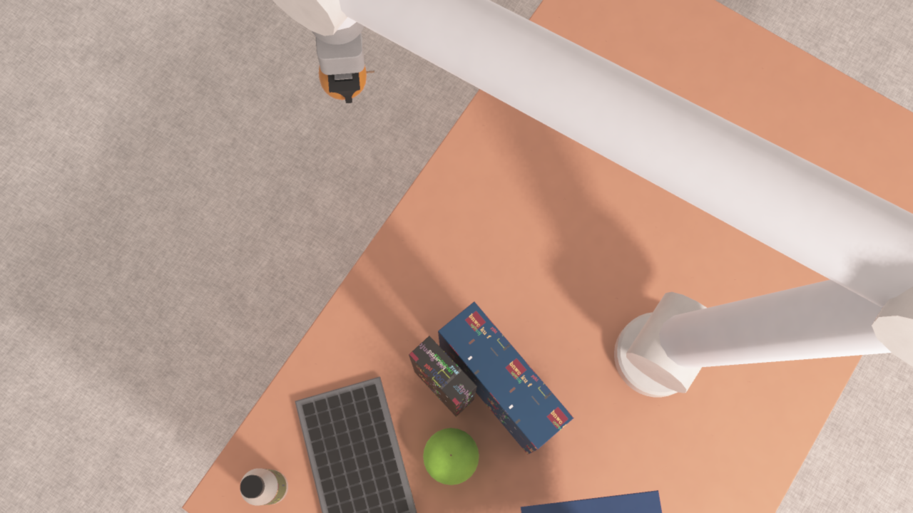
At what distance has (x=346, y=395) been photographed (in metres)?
1.337

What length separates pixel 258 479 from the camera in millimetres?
1193

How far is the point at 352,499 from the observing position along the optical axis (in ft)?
4.274

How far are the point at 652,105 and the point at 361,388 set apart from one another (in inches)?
29.41

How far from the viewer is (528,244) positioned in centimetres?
141.2

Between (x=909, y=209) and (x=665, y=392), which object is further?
(x=909, y=209)

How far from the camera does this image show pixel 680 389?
4.018ft

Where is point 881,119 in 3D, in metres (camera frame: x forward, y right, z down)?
(1.465, 0.686, -0.221)

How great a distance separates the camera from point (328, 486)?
1304mm

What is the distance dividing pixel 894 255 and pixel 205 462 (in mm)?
1589

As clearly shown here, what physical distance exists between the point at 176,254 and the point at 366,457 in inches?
36.74

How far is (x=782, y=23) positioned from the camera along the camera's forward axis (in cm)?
218.9

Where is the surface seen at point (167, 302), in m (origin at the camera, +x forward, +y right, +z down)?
(2.017, -0.640, 0.102)

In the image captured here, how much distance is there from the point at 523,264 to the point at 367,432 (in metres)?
0.347

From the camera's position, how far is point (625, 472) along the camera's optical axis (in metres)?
1.327

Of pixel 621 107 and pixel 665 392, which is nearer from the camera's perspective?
pixel 621 107

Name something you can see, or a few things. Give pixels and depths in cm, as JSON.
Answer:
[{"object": "box", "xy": [503, 379], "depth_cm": 119.6}]
